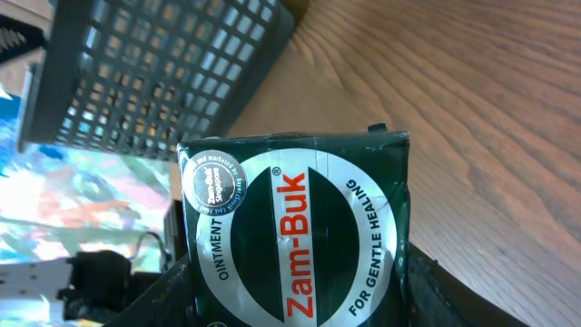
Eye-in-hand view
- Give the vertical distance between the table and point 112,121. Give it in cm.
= 18.2
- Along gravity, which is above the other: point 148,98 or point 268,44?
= point 148,98
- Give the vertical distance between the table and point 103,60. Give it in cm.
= 21.7
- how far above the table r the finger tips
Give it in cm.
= 14.5
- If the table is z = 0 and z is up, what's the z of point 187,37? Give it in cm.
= 13.6
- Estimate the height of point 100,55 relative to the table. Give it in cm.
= 22.1
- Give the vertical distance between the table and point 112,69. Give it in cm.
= 20.4
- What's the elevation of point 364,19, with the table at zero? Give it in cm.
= 0.0
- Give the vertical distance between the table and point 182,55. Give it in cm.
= 13.2
